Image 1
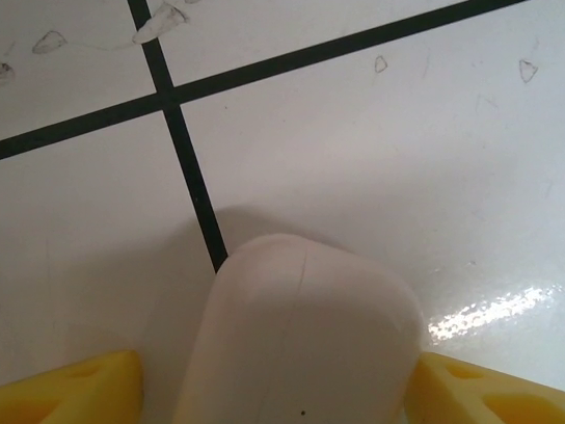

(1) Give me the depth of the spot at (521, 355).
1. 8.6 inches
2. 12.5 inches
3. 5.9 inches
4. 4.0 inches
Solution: 4
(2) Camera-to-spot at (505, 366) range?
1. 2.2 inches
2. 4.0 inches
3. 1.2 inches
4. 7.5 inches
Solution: 2
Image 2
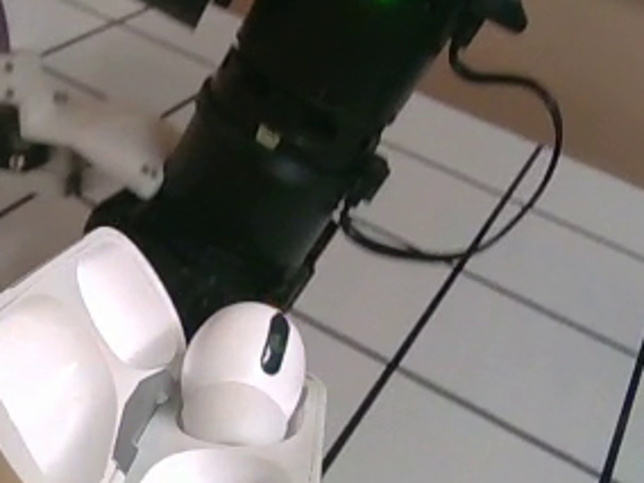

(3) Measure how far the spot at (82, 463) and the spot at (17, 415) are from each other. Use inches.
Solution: 0.4 inches.
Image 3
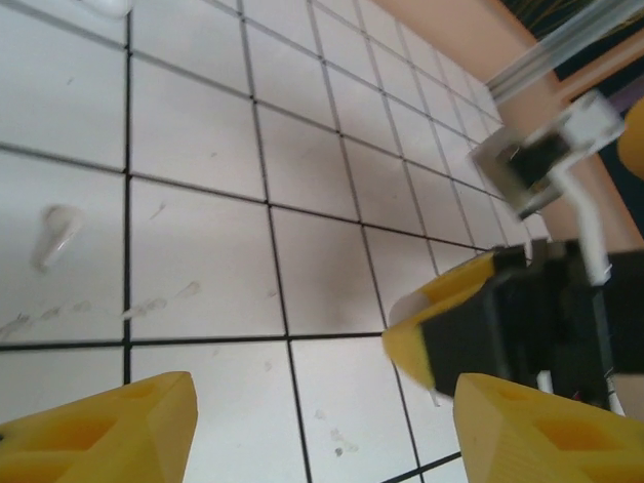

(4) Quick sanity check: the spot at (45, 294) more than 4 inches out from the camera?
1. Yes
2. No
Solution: 1
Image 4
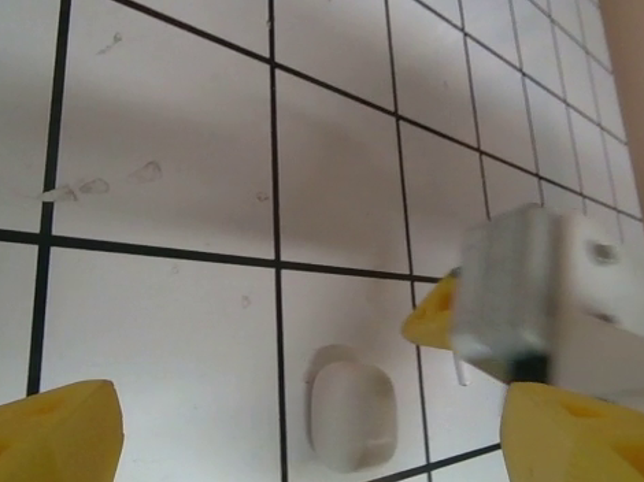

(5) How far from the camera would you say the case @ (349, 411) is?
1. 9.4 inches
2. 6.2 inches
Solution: 1
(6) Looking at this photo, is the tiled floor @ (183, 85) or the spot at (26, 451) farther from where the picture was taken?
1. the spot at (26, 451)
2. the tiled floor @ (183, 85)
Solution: 2
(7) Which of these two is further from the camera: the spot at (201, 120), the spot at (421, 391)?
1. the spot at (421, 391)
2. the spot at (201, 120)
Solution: 1
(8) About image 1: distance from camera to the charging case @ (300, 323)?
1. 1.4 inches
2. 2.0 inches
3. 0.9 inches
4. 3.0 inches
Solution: 4
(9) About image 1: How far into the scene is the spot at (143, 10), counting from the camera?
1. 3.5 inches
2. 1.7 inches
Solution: 1
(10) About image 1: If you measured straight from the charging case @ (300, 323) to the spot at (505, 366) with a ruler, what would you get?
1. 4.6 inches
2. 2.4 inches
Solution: 2
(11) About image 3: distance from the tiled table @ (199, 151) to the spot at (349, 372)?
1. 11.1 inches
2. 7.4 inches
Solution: 2
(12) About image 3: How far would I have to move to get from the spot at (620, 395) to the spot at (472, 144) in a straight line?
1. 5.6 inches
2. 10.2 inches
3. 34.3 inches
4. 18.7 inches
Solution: 4
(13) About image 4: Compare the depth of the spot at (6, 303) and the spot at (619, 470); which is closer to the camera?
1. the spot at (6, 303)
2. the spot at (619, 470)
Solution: 2
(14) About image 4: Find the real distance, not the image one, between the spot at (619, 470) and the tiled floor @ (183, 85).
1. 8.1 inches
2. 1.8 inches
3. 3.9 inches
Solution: 1
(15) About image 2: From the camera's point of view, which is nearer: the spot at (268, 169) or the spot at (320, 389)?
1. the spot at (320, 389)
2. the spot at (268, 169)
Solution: 1
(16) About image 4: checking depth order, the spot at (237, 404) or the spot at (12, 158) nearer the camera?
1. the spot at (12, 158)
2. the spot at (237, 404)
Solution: 1
